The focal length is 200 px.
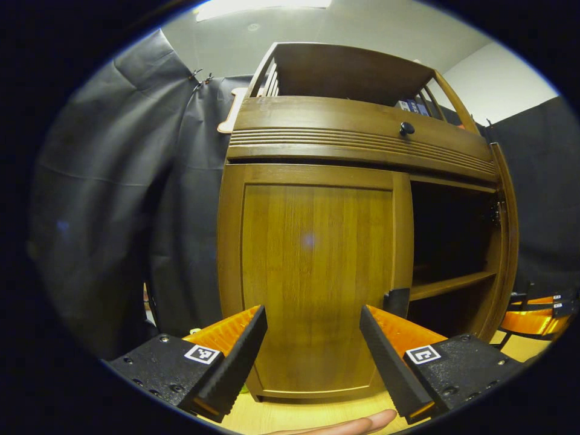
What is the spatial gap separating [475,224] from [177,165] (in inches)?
37.00

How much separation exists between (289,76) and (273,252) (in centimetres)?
69.1

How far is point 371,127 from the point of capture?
253 mm

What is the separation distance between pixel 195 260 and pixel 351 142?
2.044ft

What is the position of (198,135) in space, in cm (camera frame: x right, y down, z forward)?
(-38.4, -37.5, 66.2)

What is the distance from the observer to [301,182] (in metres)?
0.24

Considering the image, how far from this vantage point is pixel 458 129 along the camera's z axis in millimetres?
248

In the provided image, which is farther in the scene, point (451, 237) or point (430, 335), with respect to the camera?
point (451, 237)

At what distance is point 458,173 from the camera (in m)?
0.23

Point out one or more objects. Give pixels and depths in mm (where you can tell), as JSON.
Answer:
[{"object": "open top shelf", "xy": [351, 72]}, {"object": "round knob", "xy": [406, 128], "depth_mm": 232}]

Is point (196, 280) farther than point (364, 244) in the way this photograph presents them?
Yes

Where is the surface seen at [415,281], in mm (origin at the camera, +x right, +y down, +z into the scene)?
(253, 149, 313)

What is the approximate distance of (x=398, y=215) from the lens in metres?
0.23

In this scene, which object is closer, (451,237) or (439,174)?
(439,174)

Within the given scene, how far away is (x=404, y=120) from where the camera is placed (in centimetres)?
25.5

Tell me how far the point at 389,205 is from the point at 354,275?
0.12 meters

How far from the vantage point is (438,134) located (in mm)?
247

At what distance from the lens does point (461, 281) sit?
0.25m
